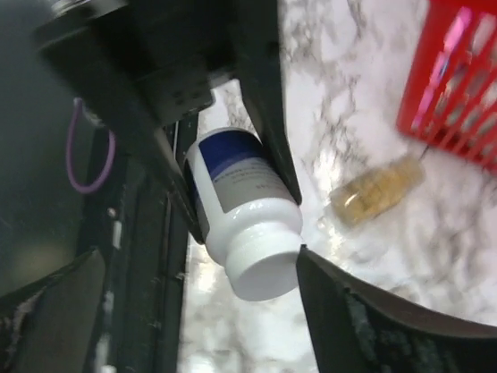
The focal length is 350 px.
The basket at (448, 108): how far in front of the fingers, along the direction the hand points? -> 20.0 cm
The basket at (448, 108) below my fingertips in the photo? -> No
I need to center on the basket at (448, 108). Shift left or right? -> Right
